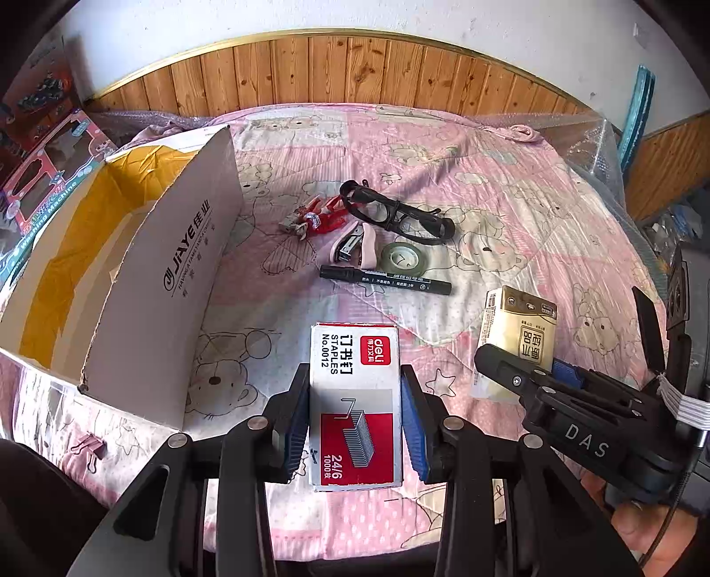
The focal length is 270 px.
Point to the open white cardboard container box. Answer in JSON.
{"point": [177, 284]}
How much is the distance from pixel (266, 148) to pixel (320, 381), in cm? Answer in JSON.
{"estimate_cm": 48.5}
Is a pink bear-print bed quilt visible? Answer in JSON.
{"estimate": true}
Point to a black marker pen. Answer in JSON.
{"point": [386, 280]}
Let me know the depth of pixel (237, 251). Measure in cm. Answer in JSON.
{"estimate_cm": 29.1}
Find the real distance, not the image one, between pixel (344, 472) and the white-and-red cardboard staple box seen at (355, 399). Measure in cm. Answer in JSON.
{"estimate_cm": 3.0}
